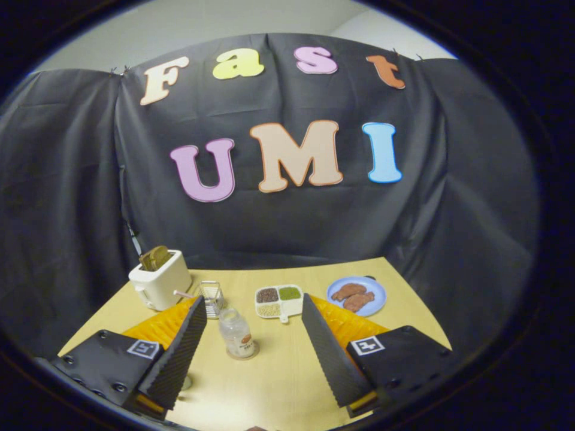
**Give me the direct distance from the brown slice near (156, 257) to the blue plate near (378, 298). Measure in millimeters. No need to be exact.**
736 millimetres.

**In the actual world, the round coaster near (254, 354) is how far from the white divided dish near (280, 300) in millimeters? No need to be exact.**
228 millimetres.

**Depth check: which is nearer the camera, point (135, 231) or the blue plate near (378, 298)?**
The blue plate near (378, 298).

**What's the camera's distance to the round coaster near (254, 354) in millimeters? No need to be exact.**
345 millimetres.

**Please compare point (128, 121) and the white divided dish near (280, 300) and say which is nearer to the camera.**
The white divided dish near (280, 300).

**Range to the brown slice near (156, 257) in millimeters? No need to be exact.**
521 millimetres.

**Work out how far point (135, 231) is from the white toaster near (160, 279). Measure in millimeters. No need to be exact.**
621 millimetres.

